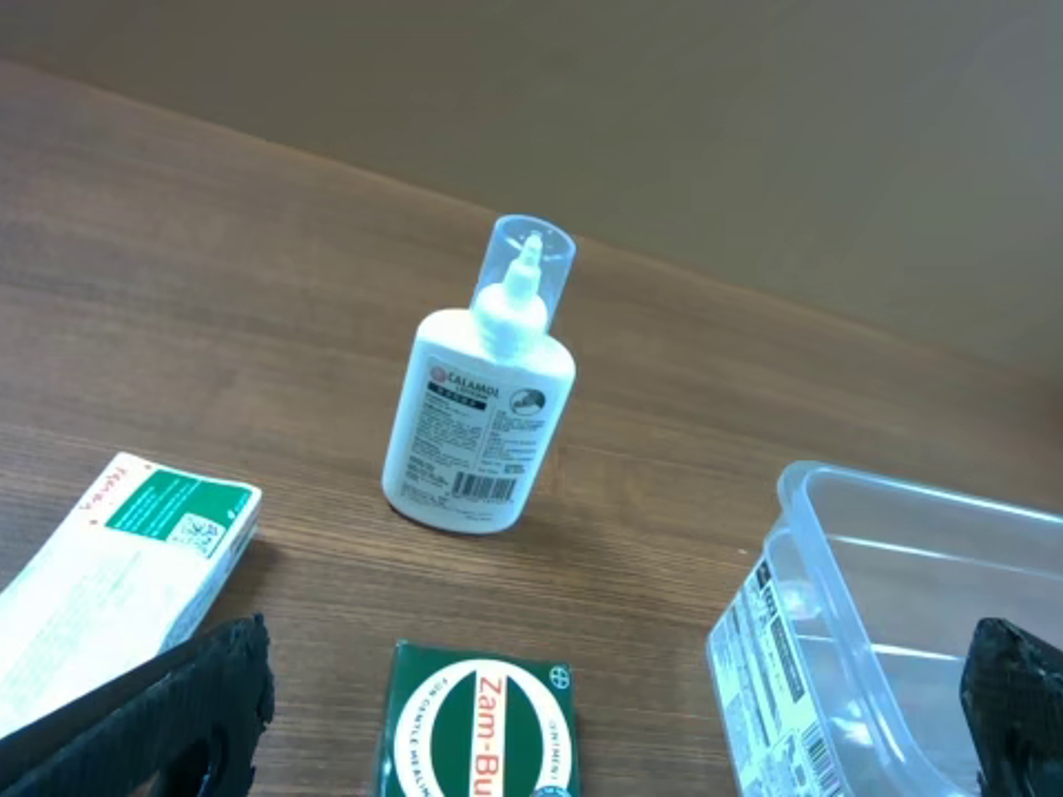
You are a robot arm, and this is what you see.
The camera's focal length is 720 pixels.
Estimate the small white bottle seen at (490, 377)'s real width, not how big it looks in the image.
6.1 cm or so.
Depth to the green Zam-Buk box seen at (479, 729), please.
Looks like 22.2 cm.
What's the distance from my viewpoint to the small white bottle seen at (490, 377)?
26.4 cm from the camera.
